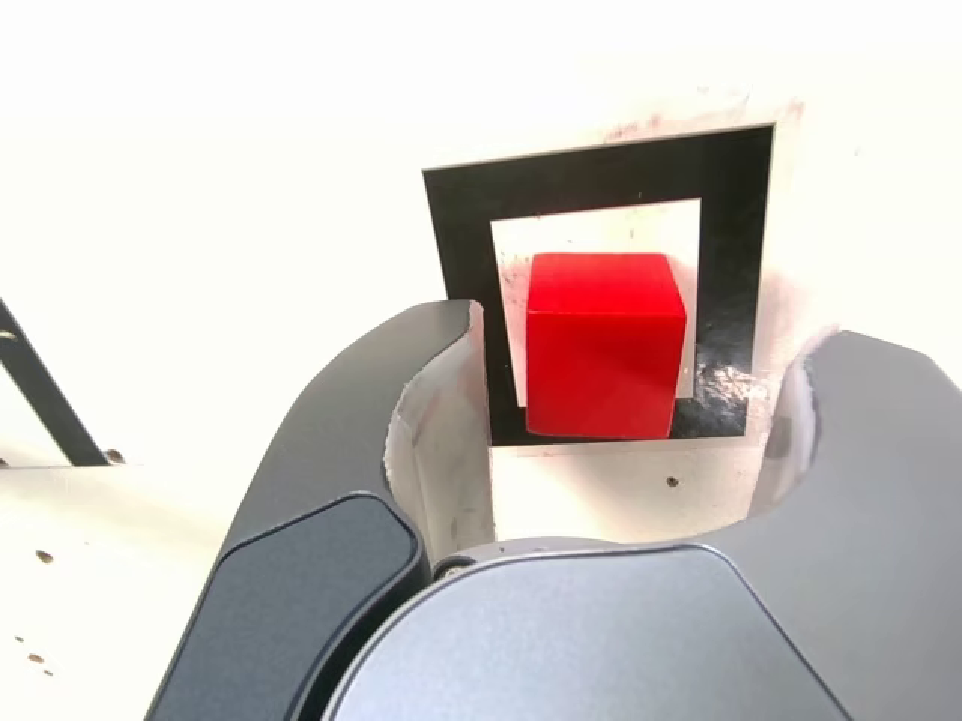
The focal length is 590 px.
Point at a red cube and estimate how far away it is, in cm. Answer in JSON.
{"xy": [606, 311], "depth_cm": 14.5}
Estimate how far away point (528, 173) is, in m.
0.17
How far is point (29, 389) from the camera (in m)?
0.24
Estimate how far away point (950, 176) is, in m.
0.16
